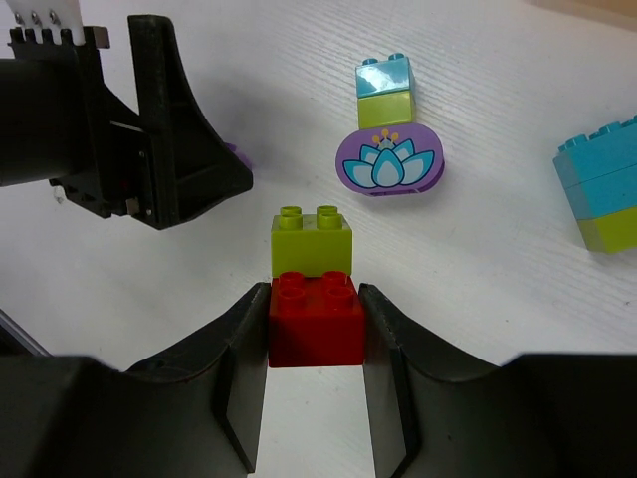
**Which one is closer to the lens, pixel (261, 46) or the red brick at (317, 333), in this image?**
the red brick at (317, 333)

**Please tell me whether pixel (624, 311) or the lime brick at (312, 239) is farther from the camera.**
pixel (624, 311)

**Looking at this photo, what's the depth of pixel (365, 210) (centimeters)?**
26.6cm

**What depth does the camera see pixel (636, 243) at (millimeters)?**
190mm

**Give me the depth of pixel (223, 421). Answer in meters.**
0.073m

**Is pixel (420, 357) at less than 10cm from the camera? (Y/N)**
Y

